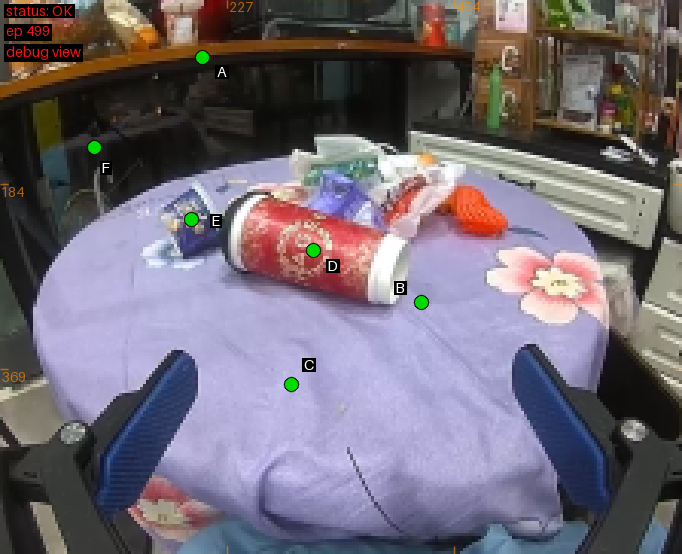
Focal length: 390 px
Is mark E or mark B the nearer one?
mark B

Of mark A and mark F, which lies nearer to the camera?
mark A

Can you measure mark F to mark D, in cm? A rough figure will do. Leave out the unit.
157

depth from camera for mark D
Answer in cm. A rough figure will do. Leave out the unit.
34

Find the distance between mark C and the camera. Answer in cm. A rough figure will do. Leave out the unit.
27

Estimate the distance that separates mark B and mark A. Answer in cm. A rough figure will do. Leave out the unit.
70

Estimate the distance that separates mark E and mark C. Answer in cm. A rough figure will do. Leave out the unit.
25

